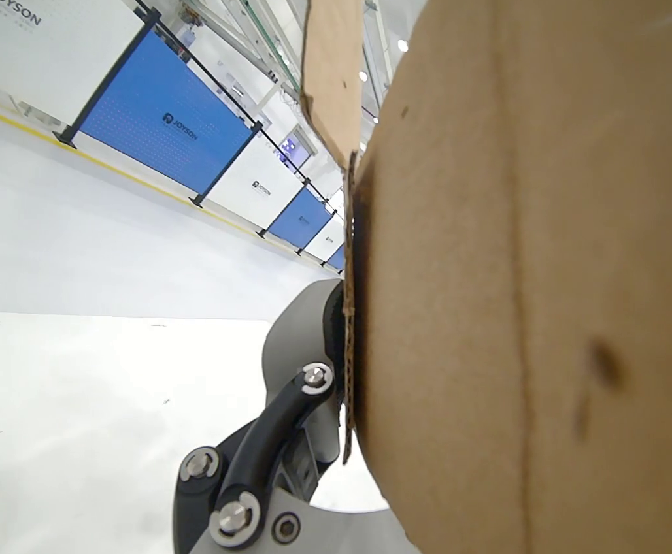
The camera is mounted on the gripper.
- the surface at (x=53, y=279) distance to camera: 1.32 m
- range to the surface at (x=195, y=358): 0.49 m
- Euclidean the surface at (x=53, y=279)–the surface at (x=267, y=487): 1.72 m
